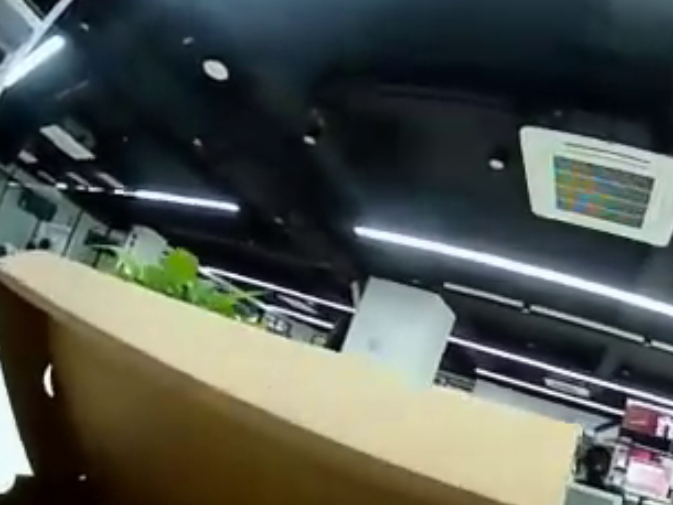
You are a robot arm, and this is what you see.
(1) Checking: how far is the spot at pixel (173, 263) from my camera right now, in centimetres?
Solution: 78.0 cm
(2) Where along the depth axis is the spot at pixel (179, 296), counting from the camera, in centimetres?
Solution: 76.6 cm
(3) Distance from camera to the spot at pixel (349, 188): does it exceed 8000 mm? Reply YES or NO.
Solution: NO
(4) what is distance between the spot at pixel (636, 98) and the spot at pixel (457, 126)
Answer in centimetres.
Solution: 114.7 cm
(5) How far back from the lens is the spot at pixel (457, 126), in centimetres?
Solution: 282.0 cm
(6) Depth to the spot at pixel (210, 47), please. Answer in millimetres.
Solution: 3115 mm
